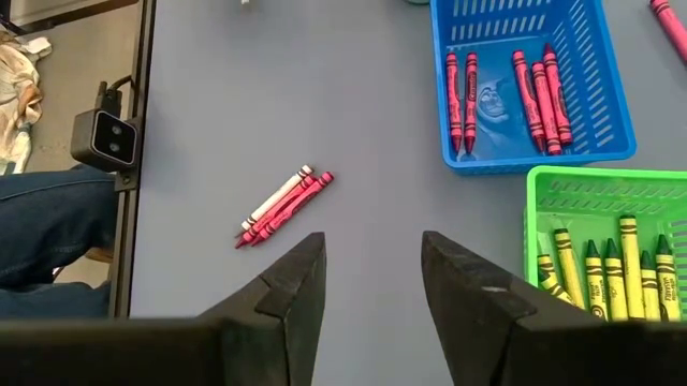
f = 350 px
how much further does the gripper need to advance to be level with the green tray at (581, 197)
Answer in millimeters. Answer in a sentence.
Counting only the direction the gripper points, the green tray at (581, 197) is ahead of the jaw tips by 121 mm.
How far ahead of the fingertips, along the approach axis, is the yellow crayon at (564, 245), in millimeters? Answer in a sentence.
The gripper's remaining advance to be level with the yellow crayon at (564, 245) is 119 mm.
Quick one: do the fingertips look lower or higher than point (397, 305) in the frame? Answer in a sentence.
The fingertips are higher in the frame.
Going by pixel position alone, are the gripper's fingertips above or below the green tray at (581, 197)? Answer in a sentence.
In the image, the gripper's fingertips are below the green tray at (581, 197).
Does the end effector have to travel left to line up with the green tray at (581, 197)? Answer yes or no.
No.
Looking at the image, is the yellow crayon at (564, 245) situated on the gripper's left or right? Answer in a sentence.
The side of the gripper that the yellow crayon at (564, 245) is on is the right.
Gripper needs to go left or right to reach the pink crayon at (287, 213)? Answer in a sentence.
The side of the gripper that the pink crayon at (287, 213) is on is the left.
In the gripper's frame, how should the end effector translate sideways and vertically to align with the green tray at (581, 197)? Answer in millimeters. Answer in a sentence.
The sideways and vertical offset from the gripper's axis to the green tray at (581, 197) is 151 mm right and 30 mm down.
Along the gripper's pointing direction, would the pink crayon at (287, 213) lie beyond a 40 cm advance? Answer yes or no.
No.
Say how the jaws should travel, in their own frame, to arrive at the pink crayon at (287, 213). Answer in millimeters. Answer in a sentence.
The TCP reaches the pink crayon at (287, 213) after a tool-frame translation of 57 mm left, 66 mm down and 174 mm forward.
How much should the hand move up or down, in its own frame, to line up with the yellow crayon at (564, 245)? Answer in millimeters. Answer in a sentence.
The up/down move of the end effector in its own frame that lines it up with the yellow crayon at (564, 245) is 65 mm down.
